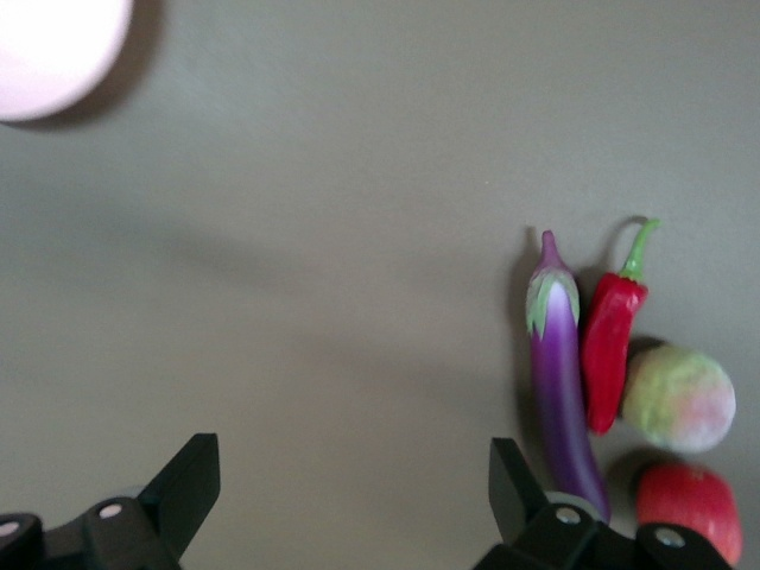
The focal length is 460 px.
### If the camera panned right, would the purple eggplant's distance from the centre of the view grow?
No.

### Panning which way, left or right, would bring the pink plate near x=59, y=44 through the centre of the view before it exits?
Left.

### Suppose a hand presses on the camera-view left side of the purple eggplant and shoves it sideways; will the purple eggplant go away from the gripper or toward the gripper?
Away from the gripper.

